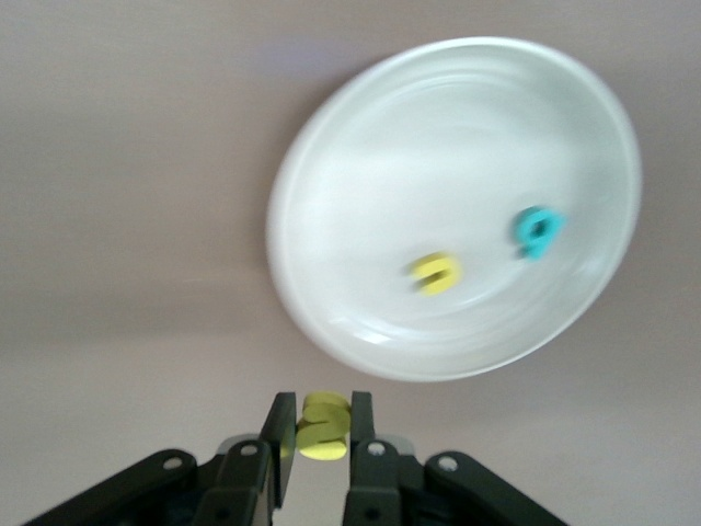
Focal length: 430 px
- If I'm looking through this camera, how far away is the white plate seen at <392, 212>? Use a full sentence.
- In this image, the depth of the white plate seen at <392, 212> is roughly 0.245 meters.
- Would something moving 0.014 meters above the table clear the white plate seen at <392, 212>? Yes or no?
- No.
